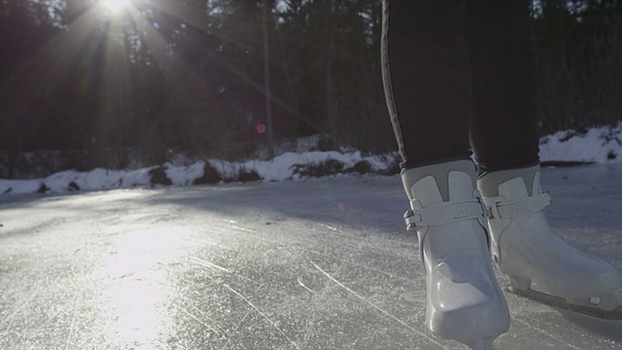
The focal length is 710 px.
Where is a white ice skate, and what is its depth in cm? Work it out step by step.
Pixel: (543, 248)
Edge pixels: (481, 178), (604, 316)
Span in the image = sqrt((604 - 481)**2 + (316 - 178)**2) = 185 px
Physical span ~ 29.5 cm
Depth = focal length * physical span / span in the image = 710 * 29.5 / 185 = 113.2 cm
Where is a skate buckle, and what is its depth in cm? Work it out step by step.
Pixel: (442, 213)
Edge pixels: (404, 219), (481, 207)
Span in the image = sqrt((481 - 404)**2 + (219 - 207)**2) = 78 px
Physical span ~ 11.1 cm
Depth = focal length * physical span / span in the image = 710 * 11.1 / 78 = 101.0 cm
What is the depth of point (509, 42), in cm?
120.7
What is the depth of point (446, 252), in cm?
100.8
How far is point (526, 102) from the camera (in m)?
1.207
